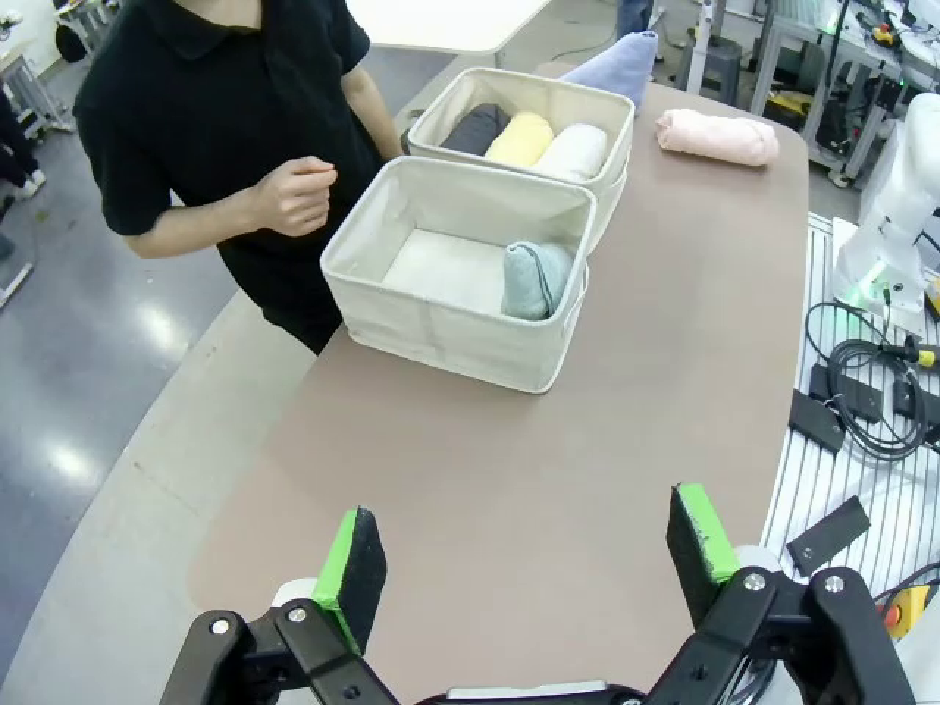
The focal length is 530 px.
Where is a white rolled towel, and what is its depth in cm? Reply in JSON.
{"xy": [573, 150], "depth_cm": 72.6}
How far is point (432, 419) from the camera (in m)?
0.630
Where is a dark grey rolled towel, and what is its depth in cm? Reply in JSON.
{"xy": [473, 128], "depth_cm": 78.7}
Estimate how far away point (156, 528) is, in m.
1.446
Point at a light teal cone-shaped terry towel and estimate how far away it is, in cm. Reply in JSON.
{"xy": [536, 281], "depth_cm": 52.7}
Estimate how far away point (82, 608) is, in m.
1.296
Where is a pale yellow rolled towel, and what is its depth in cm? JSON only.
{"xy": [522, 141], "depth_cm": 74.5}
